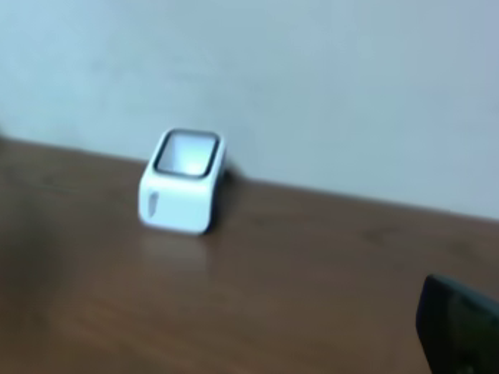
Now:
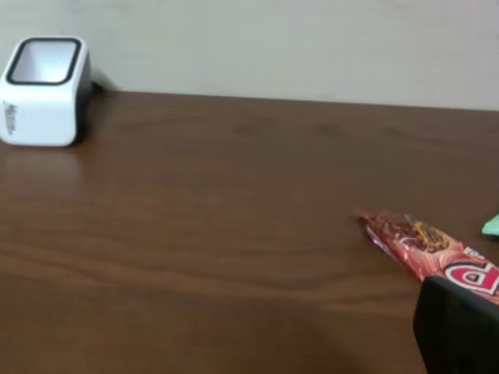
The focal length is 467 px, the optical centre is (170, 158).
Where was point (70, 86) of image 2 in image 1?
[209, 181]
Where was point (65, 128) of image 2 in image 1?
[200, 219]
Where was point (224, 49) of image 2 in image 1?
[354, 150]
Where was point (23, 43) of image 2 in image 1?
[168, 133]
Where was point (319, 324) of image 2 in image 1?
out of view
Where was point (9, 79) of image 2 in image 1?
[155, 168]
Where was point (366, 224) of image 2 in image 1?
hidden
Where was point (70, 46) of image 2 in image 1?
[210, 141]
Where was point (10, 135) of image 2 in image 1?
[150, 217]
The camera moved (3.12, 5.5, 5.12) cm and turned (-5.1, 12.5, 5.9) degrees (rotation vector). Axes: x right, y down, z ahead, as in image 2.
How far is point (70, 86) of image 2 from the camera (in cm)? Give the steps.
In image 1: (209, 181)
Lens distortion: small
Corrected for the turn = (209, 181) rotated by (5.1, -12.5, -5.9) degrees = (107, 140)
Parallax in y = 140 - 86 = 54 px
Pixels from centre = 140 - 158 = -18 px
Depth = (focal length × move down - pixels from centre × move ahead) / parallax = (467 × 5.5 - (-18) × 5.12) / 54 = (2568.5 - (-92.16)) / 54 = 2660.66 / 54 = 49.3 cm
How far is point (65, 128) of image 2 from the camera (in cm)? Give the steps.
In image 1: (200, 219)
Lens distortion: small
Corrected for the turn = (200, 219) rotated by (5.1, -12.5, -5.9) degrees = (102, 179)
Parallax in y = 179 - 128 = 51 px
Pixels from centre = 179 - 158 = 21 px
Depth = (focal length × move down - pixels from centre × move ahead) / parallax = (467 × 5.5 - 21 × 5.12) / 51 = (2568.5 - 107.52) / 51 = 2460.98 / 51 = 48.3 cm
